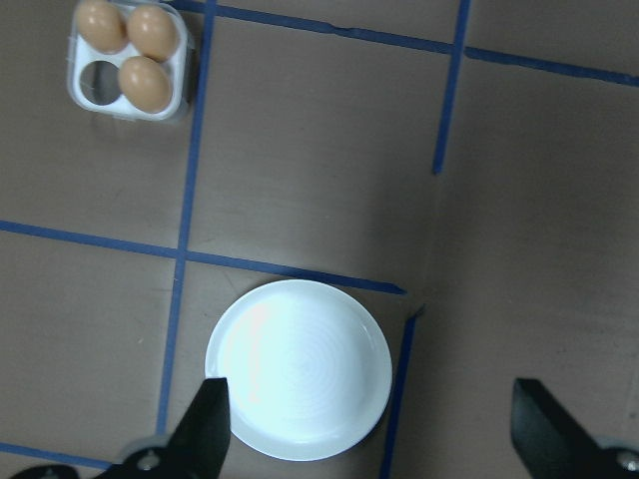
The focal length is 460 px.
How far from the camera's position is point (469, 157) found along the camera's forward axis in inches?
17.68

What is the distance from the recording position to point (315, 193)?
45.4cm

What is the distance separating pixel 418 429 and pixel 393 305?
0.132 metres

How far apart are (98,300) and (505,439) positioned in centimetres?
44.0

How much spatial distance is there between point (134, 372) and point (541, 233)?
434 mm

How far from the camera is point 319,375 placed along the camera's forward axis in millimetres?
466

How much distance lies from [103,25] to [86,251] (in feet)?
0.700

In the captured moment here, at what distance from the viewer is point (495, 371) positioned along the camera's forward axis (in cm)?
46.8

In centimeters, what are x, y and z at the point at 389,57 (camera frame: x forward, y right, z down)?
(44.1, 6.3, -17.5)

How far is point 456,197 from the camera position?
1.485ft

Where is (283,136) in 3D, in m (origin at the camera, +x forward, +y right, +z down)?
(0.450, -0.040, -0.101)

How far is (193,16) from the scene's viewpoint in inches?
17.34

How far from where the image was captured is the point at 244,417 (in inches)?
18.47

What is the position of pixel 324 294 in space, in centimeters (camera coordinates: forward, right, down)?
(45.3, 0.1, 5.4)

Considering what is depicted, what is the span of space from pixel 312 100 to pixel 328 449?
34.8cm

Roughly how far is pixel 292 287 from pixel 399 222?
0.124 meters

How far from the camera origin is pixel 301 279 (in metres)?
0.443

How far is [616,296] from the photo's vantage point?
460 millimetres
